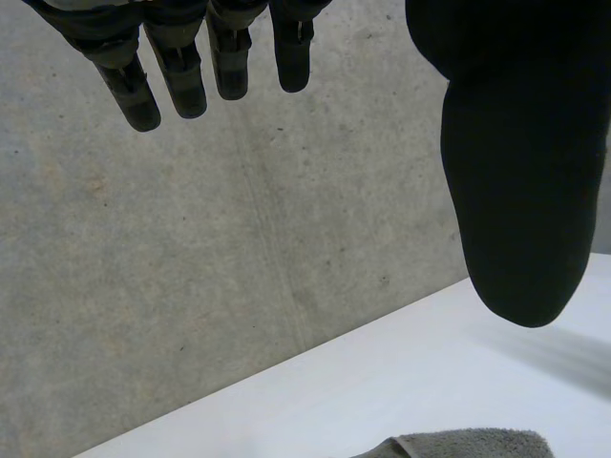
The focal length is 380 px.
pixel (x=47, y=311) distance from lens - 58.0 centimeters
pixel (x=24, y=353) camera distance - 57.3 centimeters
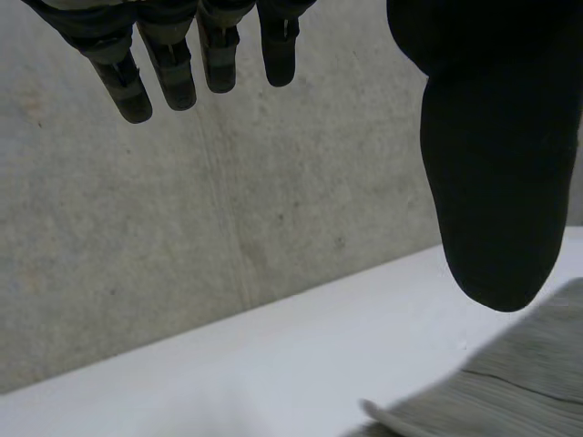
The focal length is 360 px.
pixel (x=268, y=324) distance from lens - 55.9 centimeters
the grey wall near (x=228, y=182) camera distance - 63.9 centimeters
